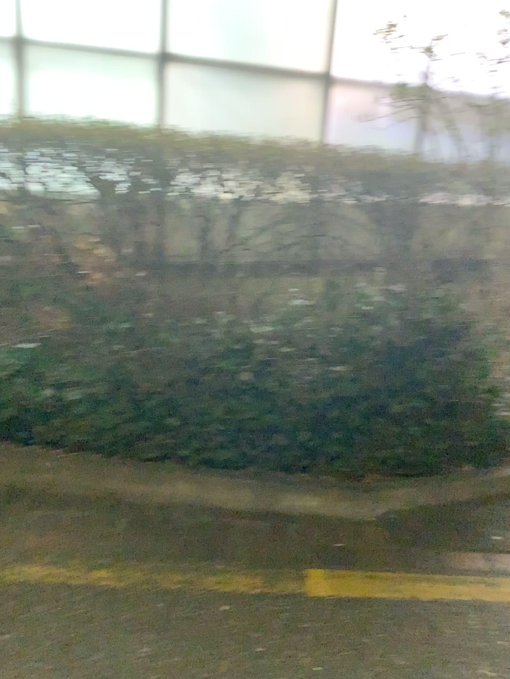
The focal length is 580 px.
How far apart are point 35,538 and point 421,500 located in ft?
5.37

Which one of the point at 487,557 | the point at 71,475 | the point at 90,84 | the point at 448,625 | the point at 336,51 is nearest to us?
the point at 448,625

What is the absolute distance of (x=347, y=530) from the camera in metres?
2.46

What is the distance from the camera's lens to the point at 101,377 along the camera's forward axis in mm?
2581

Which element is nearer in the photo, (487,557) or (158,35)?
(487,557)

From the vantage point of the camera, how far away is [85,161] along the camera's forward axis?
2159mm

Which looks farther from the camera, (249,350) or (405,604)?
(249,350)

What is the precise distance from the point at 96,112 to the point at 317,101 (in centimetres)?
133

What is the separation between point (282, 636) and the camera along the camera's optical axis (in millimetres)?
1900

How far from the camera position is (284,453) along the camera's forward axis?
8.58 ft

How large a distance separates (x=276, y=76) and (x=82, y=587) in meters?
2.89

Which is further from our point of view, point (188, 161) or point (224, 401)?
point (224, 401)

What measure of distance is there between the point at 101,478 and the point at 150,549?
1.62ft

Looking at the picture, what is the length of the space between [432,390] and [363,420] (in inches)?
12.7

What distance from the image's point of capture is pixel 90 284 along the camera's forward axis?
7.85 ft

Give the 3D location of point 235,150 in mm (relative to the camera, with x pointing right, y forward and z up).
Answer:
(-73, 2167, 709)

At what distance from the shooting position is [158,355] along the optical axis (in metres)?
2.56

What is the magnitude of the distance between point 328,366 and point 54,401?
1.25 metres

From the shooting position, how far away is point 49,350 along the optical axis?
258 cm

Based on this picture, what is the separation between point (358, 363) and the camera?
8.07ft

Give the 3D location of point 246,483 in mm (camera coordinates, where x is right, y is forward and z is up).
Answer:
(-38, 2622, -648)

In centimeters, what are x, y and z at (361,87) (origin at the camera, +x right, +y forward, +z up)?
(66, 357, 156)

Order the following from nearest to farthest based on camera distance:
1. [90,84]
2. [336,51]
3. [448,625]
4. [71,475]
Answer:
1. [448,625]
2. [71,475]
3. [90,84]
4. [336,51]
